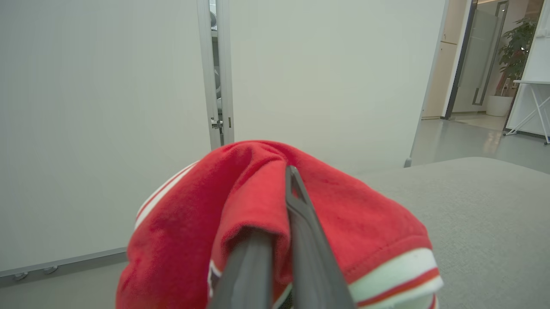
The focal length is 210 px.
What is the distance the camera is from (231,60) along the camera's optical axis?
625mm

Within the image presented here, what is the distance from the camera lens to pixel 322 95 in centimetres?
76.5

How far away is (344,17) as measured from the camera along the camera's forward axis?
0.69m

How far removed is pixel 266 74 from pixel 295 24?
0.575 ft

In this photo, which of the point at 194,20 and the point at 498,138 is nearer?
the point at 194,20

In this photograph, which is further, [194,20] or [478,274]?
[194,20]

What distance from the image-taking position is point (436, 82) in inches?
112.63

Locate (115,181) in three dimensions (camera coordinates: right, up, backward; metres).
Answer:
(-0.476, -0.083, -0.612)

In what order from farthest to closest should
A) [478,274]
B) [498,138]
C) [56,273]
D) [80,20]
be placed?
[498,138]
[56,273]
[80,20]
[478,274]

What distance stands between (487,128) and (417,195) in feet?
11.36

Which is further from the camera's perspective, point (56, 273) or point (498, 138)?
point (498, 138)

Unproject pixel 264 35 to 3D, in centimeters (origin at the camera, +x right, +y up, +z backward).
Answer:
(-3.4, 35.6, -62.8)

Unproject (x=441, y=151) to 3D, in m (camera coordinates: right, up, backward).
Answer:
(1.562, 0.016, -1.944)

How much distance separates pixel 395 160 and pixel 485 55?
353.3 centimetres

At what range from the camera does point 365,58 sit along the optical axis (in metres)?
0.77

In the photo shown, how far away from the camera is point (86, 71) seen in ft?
1.65

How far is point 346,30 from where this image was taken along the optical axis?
708 mm

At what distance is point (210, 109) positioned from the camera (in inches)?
25.62

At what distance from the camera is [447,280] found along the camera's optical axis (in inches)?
10.07

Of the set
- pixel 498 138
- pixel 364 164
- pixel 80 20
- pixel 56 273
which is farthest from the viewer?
pixel 498 138

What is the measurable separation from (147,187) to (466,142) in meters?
2.92

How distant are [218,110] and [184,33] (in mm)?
228

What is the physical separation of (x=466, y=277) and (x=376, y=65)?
2.453 ft
